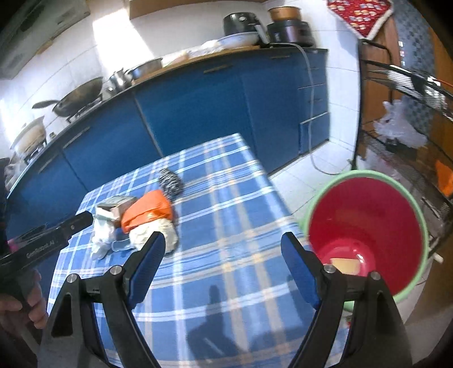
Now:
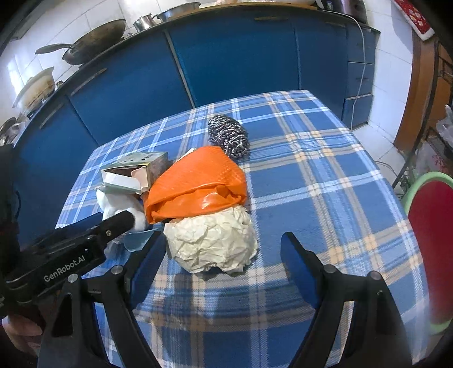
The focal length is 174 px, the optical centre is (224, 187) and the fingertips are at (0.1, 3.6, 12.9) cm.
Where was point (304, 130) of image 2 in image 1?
[221, 169]
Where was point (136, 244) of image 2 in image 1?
[121, 247]
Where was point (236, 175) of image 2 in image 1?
[164, 204]
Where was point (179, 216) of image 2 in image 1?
[136, 225]
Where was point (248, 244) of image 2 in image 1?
[167, 236]
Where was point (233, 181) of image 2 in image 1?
[162, 207]
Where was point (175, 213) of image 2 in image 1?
[135, 224]
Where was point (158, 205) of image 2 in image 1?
[128, 222]
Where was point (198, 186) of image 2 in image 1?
[145, 211]
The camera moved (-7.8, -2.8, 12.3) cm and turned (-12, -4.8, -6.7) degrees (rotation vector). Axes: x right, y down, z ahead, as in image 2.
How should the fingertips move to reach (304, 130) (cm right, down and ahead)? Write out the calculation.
Match in image 1: (221, 169)
Lens distortion: too large to triangulate
Depth by eye ≈ 21.2 cm
Right of the camera ≈ 11.0 cm
Down from the camera ≈ -7.8 cm
From the fingertips = (right, down, depth) - fingertips = (11.0, -7.8, 21.2) - (0.1, 3.6, 12.9) = (10.9, -11.4, 8.3) cm
Between the fingers? no
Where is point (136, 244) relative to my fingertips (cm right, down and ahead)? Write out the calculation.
Match in image 1: (121, 247)
Lens distortion: too large to triangulate
Depth by eye ≈ 14.0 cm
Right of the camera ≈ -8.1 cm
Down from the camera ≈ 5.3 cm
From the fingertips = (right, down, depth) - fingertips = (-8.1, 5.3, 14.0) - (0.1, 3.6, 12.9) = (-8.2, 1.7, 1.1) cm
Between the fingers? no
